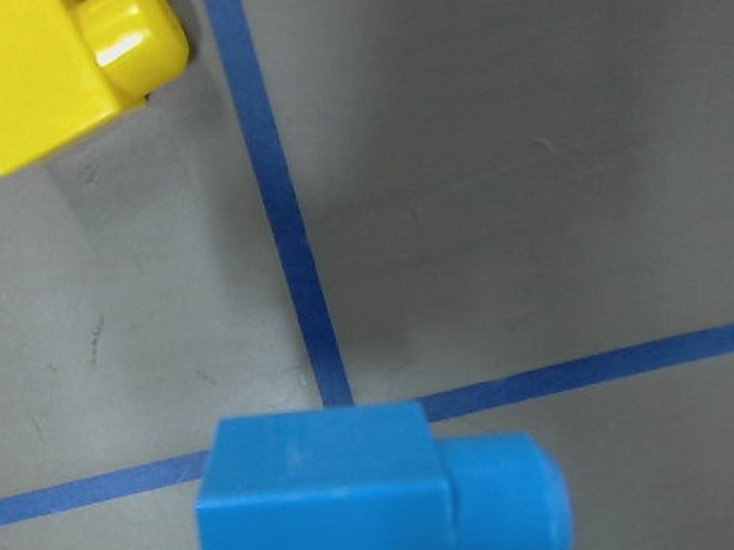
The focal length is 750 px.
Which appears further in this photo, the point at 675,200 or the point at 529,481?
the point at 675,200

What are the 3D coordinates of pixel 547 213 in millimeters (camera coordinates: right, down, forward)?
(56, -19, 237)

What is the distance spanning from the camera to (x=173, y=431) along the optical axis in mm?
254

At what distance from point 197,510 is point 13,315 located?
16.1 centimetres

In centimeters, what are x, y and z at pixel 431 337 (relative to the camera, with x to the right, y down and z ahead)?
(2.1, 2.1, 24.7)

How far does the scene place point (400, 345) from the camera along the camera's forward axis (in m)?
0.247

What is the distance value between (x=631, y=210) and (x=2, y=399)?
21.6 centimetres

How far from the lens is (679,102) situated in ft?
0.750

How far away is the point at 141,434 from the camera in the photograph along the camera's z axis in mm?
254

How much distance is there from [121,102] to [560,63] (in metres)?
0.126

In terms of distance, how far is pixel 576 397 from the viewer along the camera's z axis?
0.254 m

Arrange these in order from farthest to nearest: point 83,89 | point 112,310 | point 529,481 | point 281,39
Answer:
point 112,310
point 281,39
point 83,89
point 529,481

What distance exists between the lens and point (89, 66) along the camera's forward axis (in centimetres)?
19.3

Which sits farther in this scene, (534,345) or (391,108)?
(534,345)

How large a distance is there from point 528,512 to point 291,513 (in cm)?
4.1

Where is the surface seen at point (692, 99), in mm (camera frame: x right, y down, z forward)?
(97, -52, 228)

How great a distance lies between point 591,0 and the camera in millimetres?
220

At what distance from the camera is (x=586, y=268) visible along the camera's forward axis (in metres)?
0.242

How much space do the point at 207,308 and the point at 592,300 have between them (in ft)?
0.412

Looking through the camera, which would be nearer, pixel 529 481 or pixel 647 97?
pixel 529 481

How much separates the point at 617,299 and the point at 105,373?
0.171 m

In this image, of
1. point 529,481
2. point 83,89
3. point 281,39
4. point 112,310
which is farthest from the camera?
point 112,310

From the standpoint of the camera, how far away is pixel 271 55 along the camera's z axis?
22.2 centimetres
